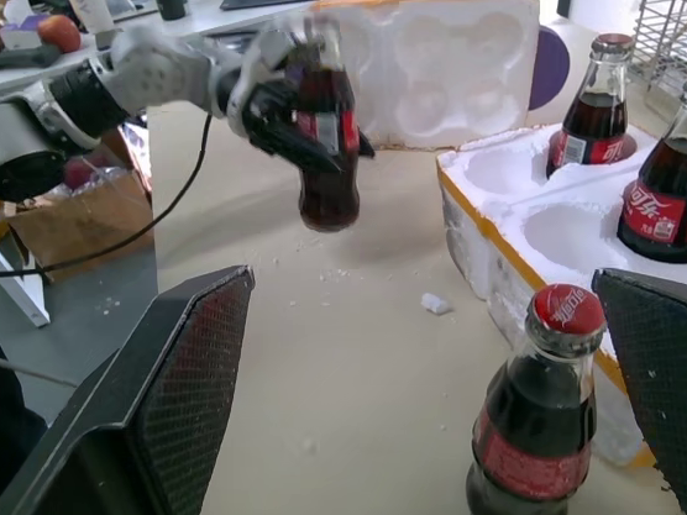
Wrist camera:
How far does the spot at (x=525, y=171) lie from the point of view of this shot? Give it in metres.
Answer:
around 0.406 metres
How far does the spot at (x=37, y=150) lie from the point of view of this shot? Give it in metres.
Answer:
around 0.408 metres
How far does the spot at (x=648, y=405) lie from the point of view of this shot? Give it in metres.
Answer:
around 0.082 metres
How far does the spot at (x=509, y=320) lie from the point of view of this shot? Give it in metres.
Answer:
around 0.347 metres
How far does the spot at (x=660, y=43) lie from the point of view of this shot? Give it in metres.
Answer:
around 0.588 metres
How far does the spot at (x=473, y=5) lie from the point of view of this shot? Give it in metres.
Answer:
around 0.491 metres
